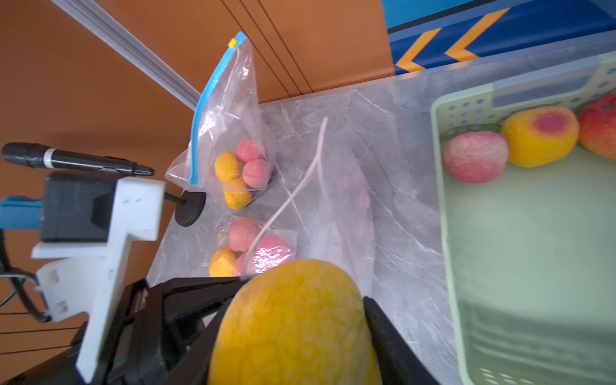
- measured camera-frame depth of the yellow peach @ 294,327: 66 millimeters
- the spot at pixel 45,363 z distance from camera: 116 millimeters
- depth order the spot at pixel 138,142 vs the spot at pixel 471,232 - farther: the spot at pixel 138,142
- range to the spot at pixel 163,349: 105 millimeters
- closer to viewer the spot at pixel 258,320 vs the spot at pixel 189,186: the spot at pixel 258,320
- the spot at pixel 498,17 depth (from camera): 326 millimeters
